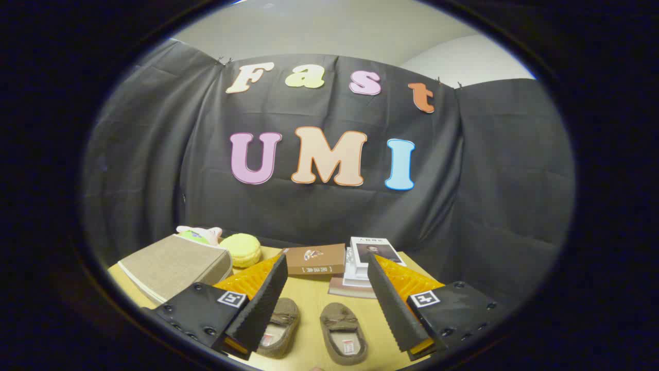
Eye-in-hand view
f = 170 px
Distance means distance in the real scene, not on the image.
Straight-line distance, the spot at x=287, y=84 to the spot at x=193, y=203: 96.5 cm.
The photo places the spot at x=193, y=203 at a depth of 73.1 cm.
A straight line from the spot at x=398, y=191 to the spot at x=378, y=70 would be 91.2 cm long.
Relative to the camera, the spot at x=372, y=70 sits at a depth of 78.3 cm.
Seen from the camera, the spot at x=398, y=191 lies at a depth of 88.4 cm.
